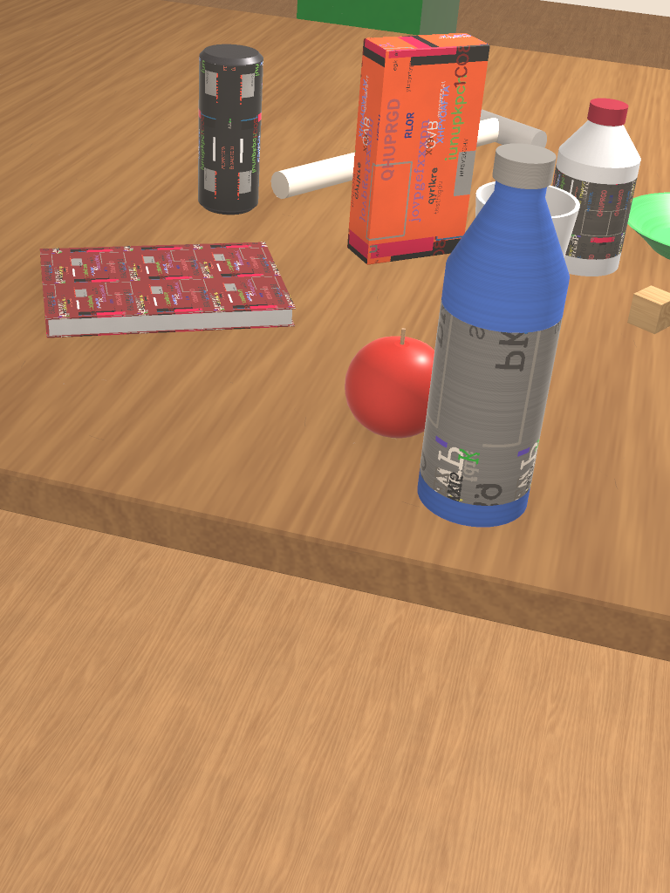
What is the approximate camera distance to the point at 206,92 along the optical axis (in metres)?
0.993

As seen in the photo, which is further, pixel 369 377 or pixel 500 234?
pixel 369 377

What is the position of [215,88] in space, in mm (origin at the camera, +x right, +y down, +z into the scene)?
(-98, -293, 986)

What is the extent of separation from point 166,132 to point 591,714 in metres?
0.877

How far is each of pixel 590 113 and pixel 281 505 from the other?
0.455 m

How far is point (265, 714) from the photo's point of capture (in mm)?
1484

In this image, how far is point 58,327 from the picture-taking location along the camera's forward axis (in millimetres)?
835

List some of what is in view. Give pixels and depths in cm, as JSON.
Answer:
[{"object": "can", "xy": [229, 128], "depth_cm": 100.2}, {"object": "book", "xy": [162, 289], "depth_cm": 87.8}]

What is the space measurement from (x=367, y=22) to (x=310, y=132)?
179.7 cm

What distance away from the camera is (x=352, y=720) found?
1.485 metres

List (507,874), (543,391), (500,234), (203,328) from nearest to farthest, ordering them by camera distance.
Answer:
1. (500,234)
2. (543,391)
3. (203,328)
4. (507,874)

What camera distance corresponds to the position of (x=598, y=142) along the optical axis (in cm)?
94.1

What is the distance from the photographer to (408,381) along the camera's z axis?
0.717 m

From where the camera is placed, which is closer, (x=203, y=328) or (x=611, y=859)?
(x=203, y=328)

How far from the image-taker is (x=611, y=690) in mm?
1563

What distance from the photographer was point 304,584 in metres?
1.702

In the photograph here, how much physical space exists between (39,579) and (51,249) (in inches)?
33.15

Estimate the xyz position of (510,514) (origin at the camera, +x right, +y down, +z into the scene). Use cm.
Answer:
(10.0, 3.8, 68.4)
